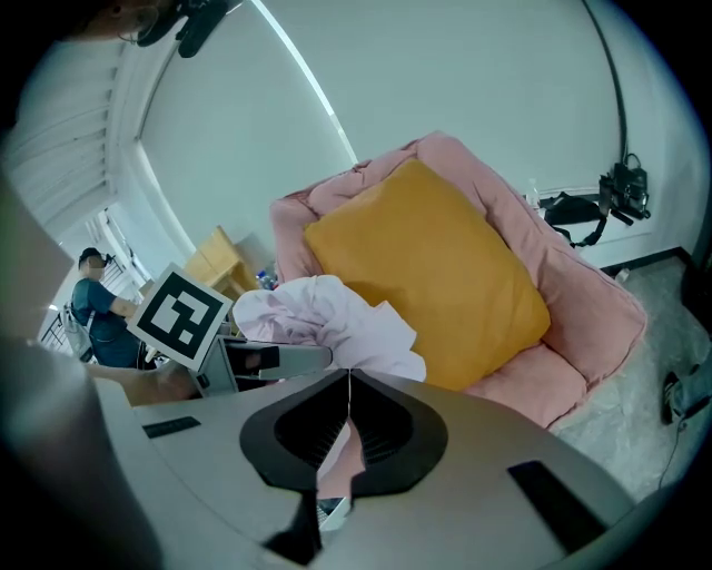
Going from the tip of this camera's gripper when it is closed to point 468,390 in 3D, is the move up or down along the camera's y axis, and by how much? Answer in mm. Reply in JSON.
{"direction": "down", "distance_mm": 145}

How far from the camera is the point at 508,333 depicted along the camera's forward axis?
0.217 metres

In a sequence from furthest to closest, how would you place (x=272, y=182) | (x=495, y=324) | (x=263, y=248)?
(x=263, y=248)
(x=272, y=182)
(x=495, y=324)

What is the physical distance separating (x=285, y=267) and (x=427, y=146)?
0.555m

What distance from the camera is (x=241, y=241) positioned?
45.58 inches

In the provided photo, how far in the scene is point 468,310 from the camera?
23.8 centimetres

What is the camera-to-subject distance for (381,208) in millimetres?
335

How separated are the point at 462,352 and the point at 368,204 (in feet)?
1.129

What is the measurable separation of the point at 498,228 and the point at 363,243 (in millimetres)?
321

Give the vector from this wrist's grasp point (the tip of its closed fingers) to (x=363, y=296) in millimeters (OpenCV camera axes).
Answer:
(23, -32, 199)

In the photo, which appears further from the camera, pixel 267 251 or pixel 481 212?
pixel 267 251

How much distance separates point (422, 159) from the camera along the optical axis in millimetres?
420

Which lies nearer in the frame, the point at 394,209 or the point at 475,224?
the point at 475,224

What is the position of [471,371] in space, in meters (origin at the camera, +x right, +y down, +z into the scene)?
(0.197, 0.145, 0.232)

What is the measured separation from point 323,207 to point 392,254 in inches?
11.95

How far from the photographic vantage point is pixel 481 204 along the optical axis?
340 millimetres

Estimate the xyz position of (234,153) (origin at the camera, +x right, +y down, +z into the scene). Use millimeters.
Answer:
(-721, -791, 721)

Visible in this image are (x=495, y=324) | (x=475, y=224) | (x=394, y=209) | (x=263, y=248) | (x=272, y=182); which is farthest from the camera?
(x=263, y=248)

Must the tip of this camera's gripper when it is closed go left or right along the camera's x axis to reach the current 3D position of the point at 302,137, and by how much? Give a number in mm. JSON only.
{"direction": "left", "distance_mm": 253}

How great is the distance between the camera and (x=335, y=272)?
1.143ft

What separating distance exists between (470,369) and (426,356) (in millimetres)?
82

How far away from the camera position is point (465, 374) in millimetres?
234

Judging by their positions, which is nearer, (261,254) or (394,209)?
(394,209)

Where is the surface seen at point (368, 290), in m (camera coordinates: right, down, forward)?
(0.026, 0.009, 0.304)

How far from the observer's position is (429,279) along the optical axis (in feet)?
0.871

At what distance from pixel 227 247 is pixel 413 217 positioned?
1172mm

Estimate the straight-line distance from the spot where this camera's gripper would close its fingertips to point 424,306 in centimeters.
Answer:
19.7
